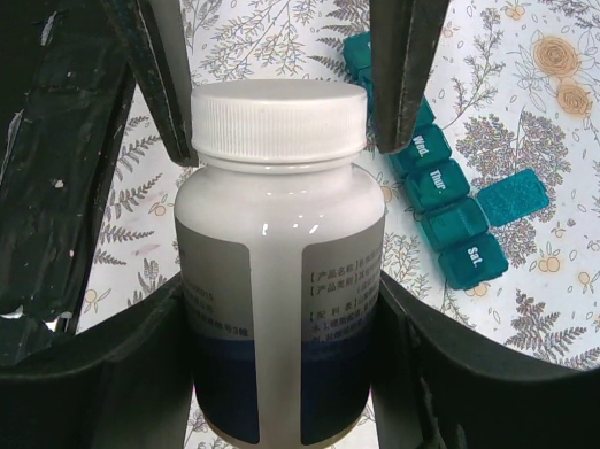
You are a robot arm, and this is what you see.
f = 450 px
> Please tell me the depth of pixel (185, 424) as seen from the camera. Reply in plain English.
The camera is separated from pixel (185, 424) by 0.119 m.
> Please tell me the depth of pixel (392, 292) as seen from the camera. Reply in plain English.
The camera is separated from pixel (392, 292) by 0.117 m.
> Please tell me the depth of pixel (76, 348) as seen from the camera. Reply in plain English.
The camera is separated from pixel (76, 348) by 0.079 m.
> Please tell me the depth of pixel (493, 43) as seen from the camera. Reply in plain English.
The camera is separated from pixel (493, 43) by 0.376 m.
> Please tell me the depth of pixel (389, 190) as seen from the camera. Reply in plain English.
The camera is separated from pixel (389, 190) by 0.334 m.
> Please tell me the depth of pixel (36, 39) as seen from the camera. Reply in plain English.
The camera is separated from pixel (36, 39) by 0.341 m.
